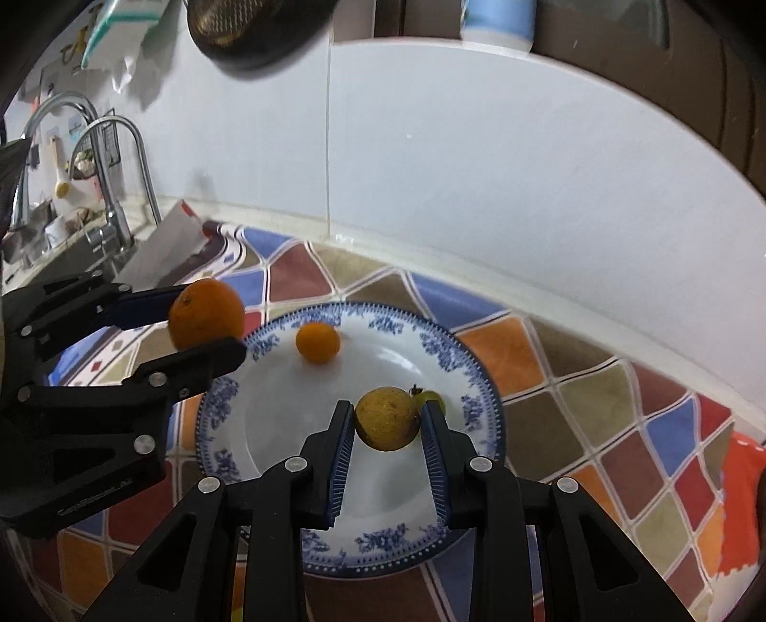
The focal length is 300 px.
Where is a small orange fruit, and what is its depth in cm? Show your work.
Location: (317, 342)
Endpoints: (295, 344), (341, 344)
Apparent size = 341 - 295 = 46 px
Real size ≈ 3.7 cm
Depth = focal length · real size / apparent size = 300 · 3.7 / 46 = 24.1 cm
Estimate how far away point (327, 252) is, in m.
0.285
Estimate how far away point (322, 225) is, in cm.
29.9
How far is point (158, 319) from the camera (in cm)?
12.2
